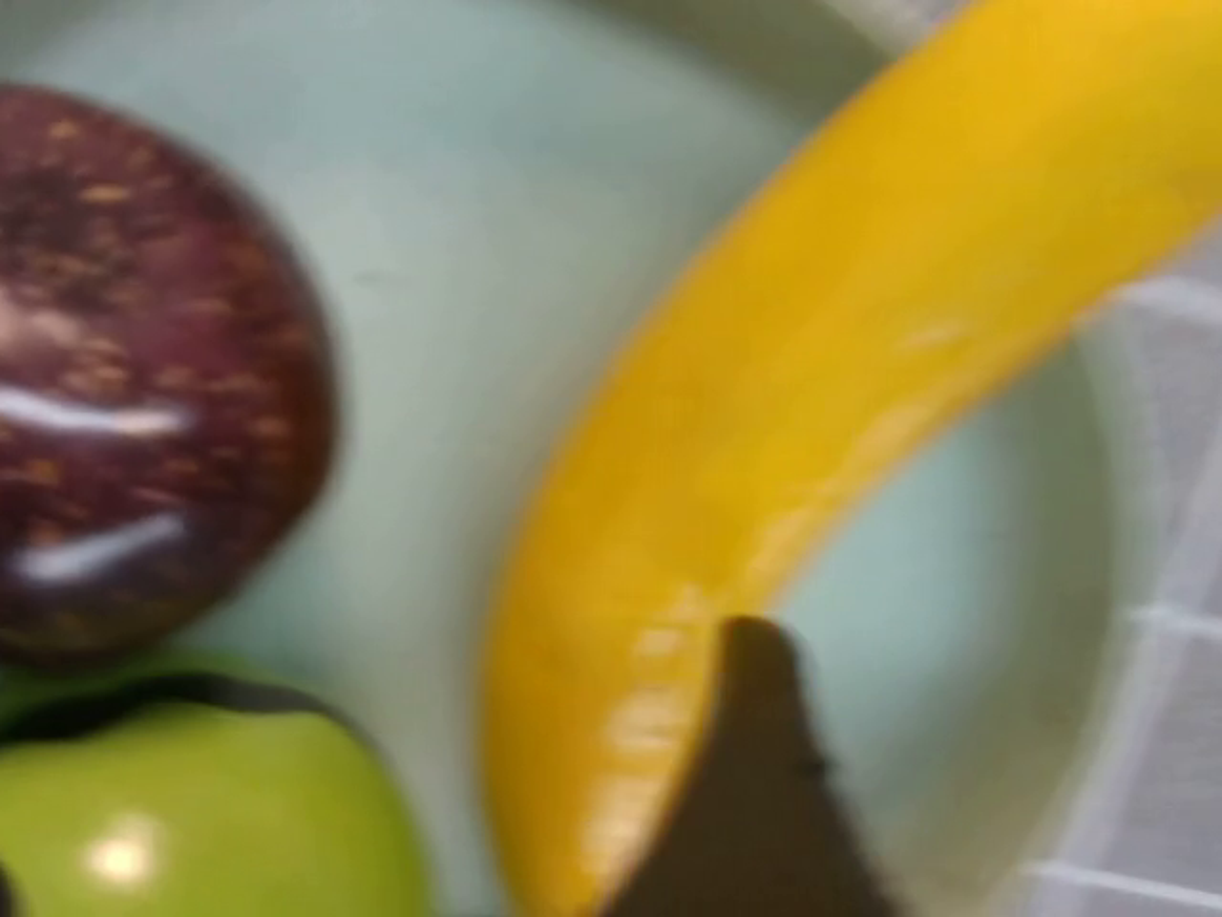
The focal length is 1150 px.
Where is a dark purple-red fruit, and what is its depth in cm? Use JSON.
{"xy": [167, 392], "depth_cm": 13.9}
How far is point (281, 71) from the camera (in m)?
0.159
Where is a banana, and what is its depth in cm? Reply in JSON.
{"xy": [1033, 157], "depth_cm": 11.9}
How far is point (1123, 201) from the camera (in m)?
0.120
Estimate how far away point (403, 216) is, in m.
0.165
